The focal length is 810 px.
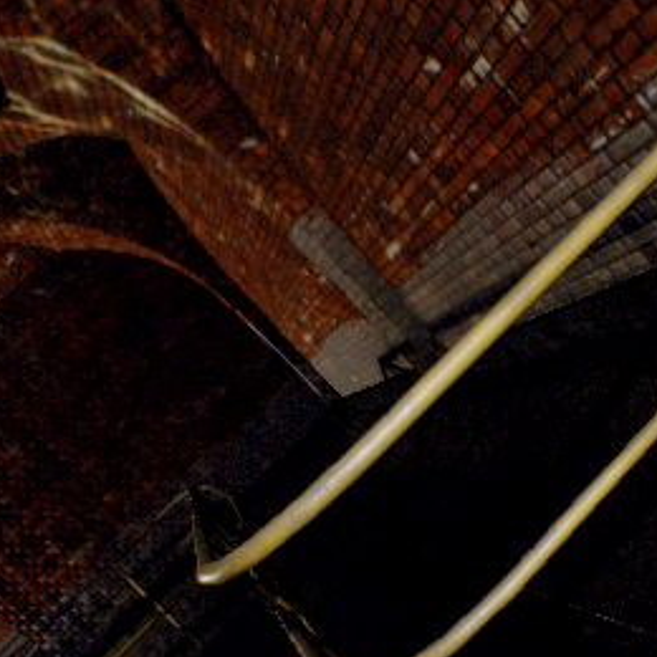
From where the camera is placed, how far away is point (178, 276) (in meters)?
11.2

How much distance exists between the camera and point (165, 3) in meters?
6.16

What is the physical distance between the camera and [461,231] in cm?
495

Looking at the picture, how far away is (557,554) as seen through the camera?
3333 millimetres

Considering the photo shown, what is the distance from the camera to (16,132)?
7381 mm

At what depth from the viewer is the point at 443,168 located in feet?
15.1

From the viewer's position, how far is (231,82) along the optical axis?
6.21 metres

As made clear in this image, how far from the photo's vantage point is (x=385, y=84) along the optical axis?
177 inches

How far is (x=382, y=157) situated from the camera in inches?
201

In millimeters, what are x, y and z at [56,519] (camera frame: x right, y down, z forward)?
(-3380, 2494, 10427)

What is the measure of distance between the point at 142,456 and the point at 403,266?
5.91 m

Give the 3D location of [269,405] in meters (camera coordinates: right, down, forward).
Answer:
(-0.75, 1.13, 11.11)

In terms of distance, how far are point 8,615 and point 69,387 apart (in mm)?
2938

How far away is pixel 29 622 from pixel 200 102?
7091 mm

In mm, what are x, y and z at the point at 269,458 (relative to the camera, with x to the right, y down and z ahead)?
(-763, 1834, 10986)

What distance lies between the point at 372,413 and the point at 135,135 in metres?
3.92

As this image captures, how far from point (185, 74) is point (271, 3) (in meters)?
1.57

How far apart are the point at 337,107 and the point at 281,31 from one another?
49 centimetres
